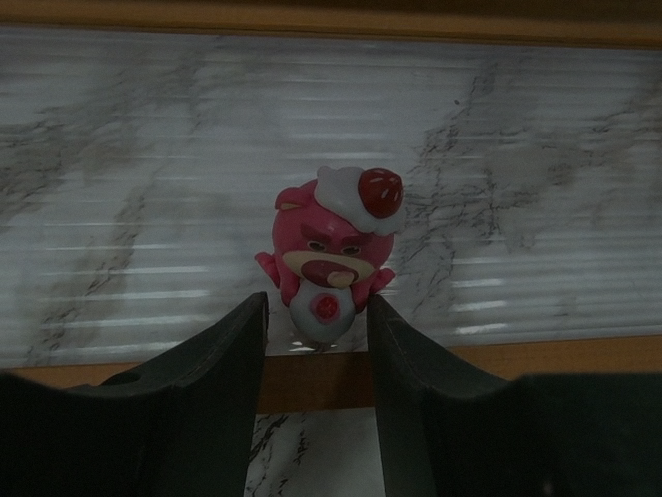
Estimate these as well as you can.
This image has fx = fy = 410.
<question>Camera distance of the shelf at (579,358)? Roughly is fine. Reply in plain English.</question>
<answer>The camera is separated from the shelf at (579,358) by 16cm.</answer>
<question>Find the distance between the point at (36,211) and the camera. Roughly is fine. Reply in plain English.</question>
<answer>The range from the camera to the point at (36,211) is 17cm.</answer>
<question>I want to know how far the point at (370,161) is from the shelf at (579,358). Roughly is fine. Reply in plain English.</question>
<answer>The point at (370,161) and the shelf at (579,358) are 12cm apart.</answer>
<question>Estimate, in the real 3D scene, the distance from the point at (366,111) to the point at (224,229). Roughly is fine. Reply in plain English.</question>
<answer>The point at (224,229) lies at a distance from the point at (366,111) of about 9cm.</answer>
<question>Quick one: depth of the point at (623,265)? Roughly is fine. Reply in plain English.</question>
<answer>The z-distance from the camera to the point at (623,265) is 20cm.</answer>
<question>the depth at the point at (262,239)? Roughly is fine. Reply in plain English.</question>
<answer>The distance from the camera to the point at (262,239) is 18cm.</answer>
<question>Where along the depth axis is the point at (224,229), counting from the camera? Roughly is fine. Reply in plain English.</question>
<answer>Looking through the camera, the point at (224,229) is about 18cm away.</answer>
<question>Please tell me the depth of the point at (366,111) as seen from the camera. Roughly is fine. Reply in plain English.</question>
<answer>The camera sees the point at (366,111) at a depth of 20cm.</answer>
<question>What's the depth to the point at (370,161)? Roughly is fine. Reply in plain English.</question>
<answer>The point at (370,161) appears at a camera distance of 20cm.</answer>
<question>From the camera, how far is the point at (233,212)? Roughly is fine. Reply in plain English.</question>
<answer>The distance from the camera to the point at (233,212) is 18cm.</answer>
